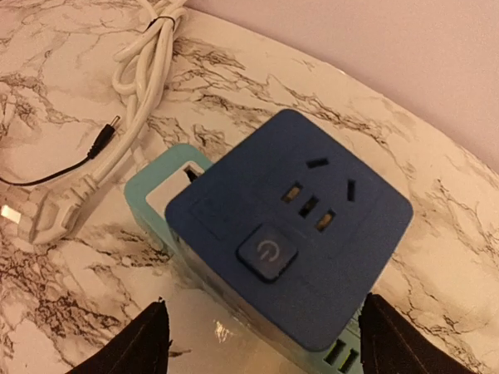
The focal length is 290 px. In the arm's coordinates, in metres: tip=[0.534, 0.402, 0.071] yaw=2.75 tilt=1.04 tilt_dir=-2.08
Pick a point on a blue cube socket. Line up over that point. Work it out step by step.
Blue cube socket: at (291, 216)
Spot straight below the gripper: (262, 317)
Error right in the image: about 0.001 m
Error up in the image: about 0.025 m
Image right, in the arm's axes = (cos(yaw), sin(yaw)) = (cos(2.75), sin(2.75)) = (-0.924, 0.382)
Image up, in the arm's axes = (-sin(yaw), cos(yaw)) = (-0.382, -0.924)
Move = error right * image right + error up * image up = 0.001 * (-0.924, 0.382) + 0.025 * (-0.382, -0.924) = (-0.010, -0.023) m
New position = tip + move = (0.534, 0.402) + (-0.010, -0.023) = (0.524, 0.379) m
Length of the move = sqrt((-0.010)^2 + (-0.023)^2) = 0.025 m
Lined up already (within 0.02 m)? 0.025 >= 0.02, so no
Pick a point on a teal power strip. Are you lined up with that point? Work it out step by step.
Teal power strip: at (158, 196)
Spot straight below the gripper: (262, 317)
Error right in the image: about -0.047 m
Error up in the image: about 0.057 m
Image right, in the arm's axes = (cos(yaw), sin(yaw)) = (cos(2.75), sin(2.75)) = (-0.924, 0.382)
Image up, in the arm's axes = (-sin(yaw), cos(yaw)) = (-0.382, -0.924)
Move = error right * image right + error up * image up = -0.047 * (-0.924, 0.382) + 0.057 * (-0.382, -0.924) = (0.022, -0.071) m
New position = tip + move = (0.534, 0.402) + (0.022, -0.071) = (0.556, 0.331) m
Length of the move = sqrt(0.022^2 + (-0.071)^2) = 0.074 m
Lined up (within 0.02 m)? 0.074 >= 0.02, so no
